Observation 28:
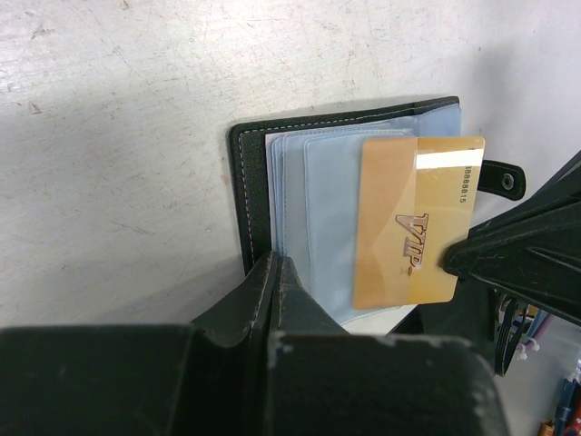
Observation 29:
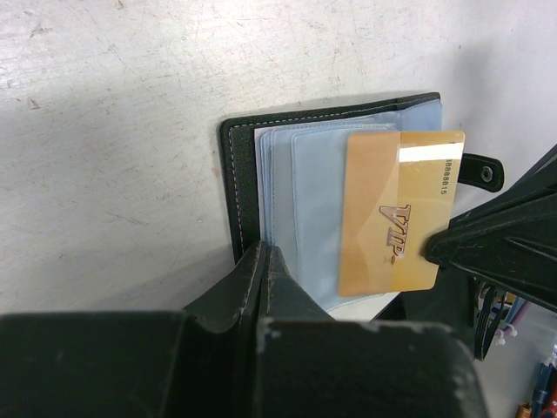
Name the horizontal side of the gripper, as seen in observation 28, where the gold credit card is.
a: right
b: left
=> a
